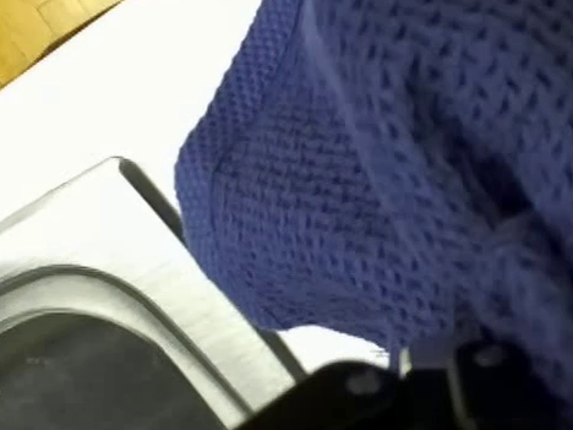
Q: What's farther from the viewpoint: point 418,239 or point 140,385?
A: point 140,385
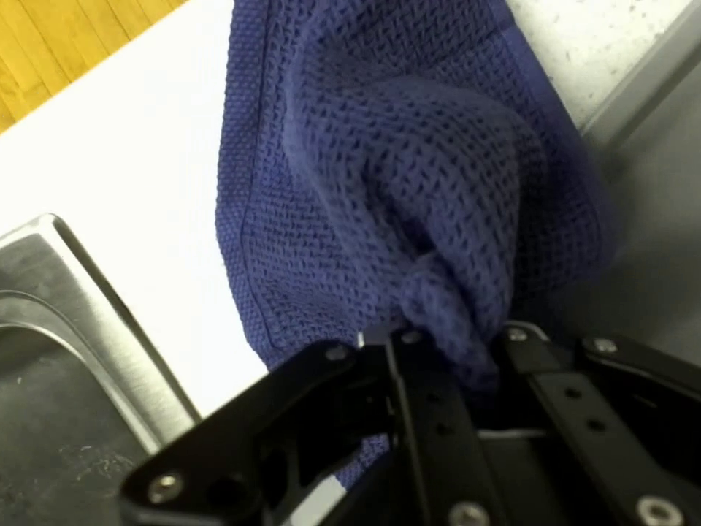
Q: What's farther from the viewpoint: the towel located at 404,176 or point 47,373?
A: point 47,373
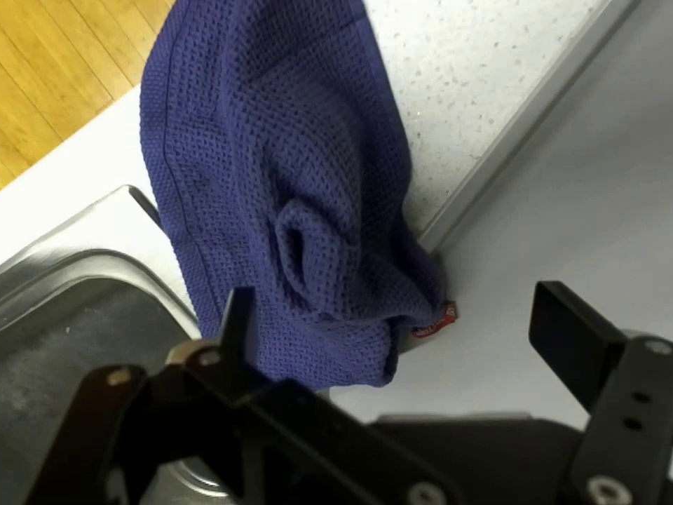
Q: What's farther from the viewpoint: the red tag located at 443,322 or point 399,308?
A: red tag located at 443,322
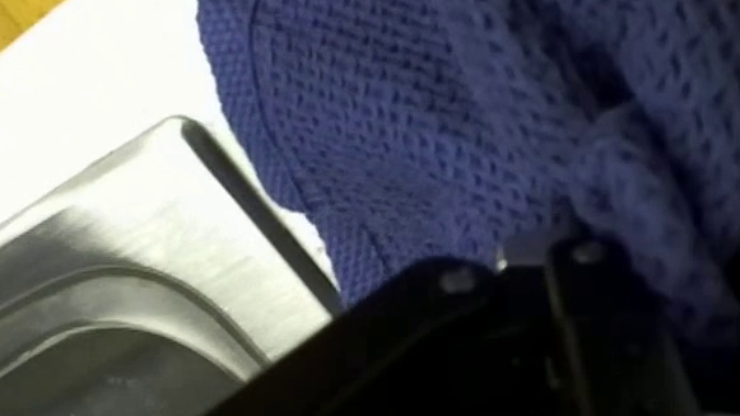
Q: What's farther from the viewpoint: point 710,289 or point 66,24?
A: point 66,24
